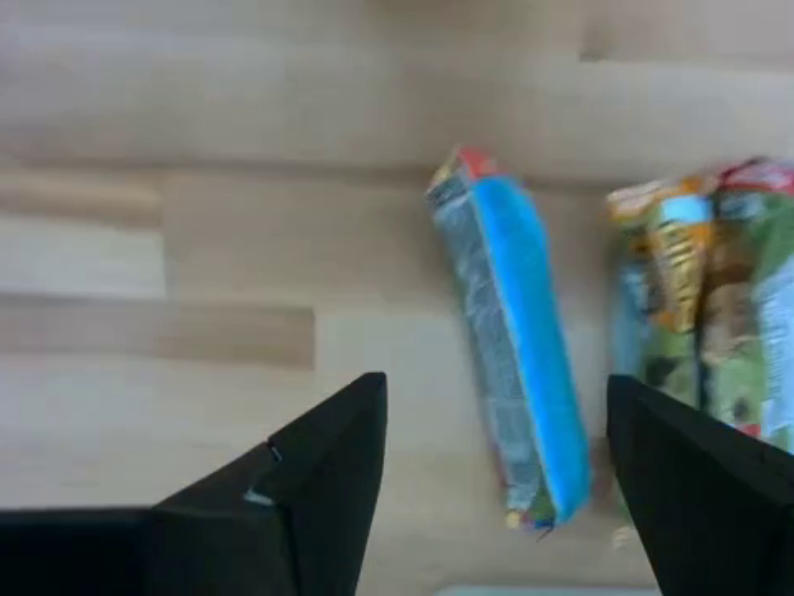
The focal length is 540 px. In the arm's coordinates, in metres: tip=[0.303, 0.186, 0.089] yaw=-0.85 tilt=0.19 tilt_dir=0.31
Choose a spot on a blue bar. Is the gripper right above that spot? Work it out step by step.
Blue bar: at (511, 358)
Spot straight below the gripper: (463, 324)
Gap right in the image ≈ 0.013 m
Gap up in the image ≈ -0.006 m
Image right, in the arm's axes = (cos(yaw), sin(yaw)) = (cos(-0.85), sin(-0.85)) = (0.660, -0.751)
Image up, in the arm's axes = (-sin(yaw), cos(yaw)) = (0.751, 0.660)
Move = gap right · image right + gap up · image up = 0.013 · (0.660, -0.751) + (-0.006) · (0.751, 0.660) = (0.004, -0.014) m
Target = tip + move = (0.303, 0.186) + (0.004, -0.014) = (0.307, 0.172) m
Distance to move = √(0.004² + (-0.014)²) = 0.015 m
Lined up (within 0.02 m)? 0.015 < 0.02, so yes
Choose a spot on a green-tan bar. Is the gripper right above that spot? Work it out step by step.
Green-tan bar: at (727, 315)
Spot straight below the gripper: (463, 324)
Gap right in the image ≈ 0.085 m
Gap up in the image ≈ 0.004 m
Image right, in the arm's axes = (cos(yaw), sin(yaw)) = (cos(-0.85), sin(-0.85)) = (0.660, -0.751)
Image up, in the arm's axes = (-sin(yaw), cos(yaw)) = (0.751, 0.660)
Move = gap right · image right + gap up · image up = 0.085 · (0.660, -0.751) + 0.004 · (0.751, 0.660) = (0.059, -0.061) m
Target = tip + move = (0.303, 0.186) + (0.059, -0.061) = (0.362, 0.125) m
Distance to move = √(0.059² + (-0.061)²) = 0.085 m
Lined up (within 0.02 m)? 0.085 ≥ 0.02, so no
